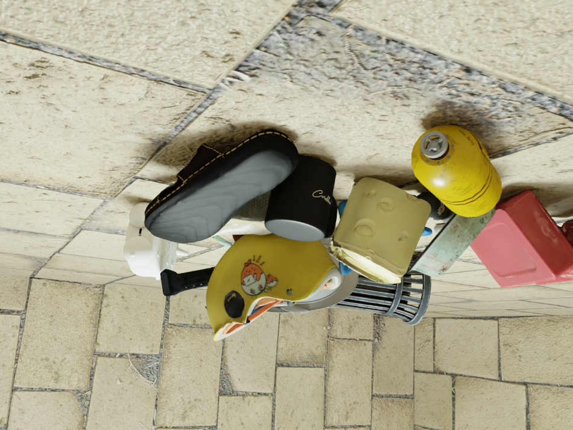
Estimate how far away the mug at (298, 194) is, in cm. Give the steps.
Edges: (301, 154), (300, 241)
Physical size across the line of sight ~ 11.2 cm
Size in the image = sqrt((301 - 300)**2 + (241 - 154)**2) = 87 px
Focal length ~ 550 px
Depth = focal length * physical size / size in the image = 550 * 11.2 / 87 = 70.8 cm
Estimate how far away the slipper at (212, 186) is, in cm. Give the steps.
Edges: (150, 232), (281, 132)
Physical size across the line of sight ~ 21.0 cm
Size in the image = sqrt((281 - 150)**2 + (232 - 132)**2) = 165 px
Depth = focal length * physical size / size in the image = 550 * 21.0 / 165 = 70.0 cm
